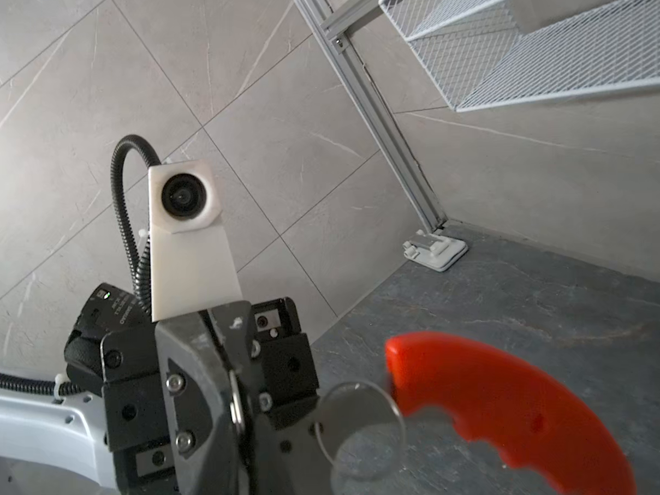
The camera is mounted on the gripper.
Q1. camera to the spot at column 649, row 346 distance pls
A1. 0.457 m from the camera.

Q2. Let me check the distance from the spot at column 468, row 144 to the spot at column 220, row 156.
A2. That's roughly 0.418 m.

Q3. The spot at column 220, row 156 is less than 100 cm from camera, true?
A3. Yes.

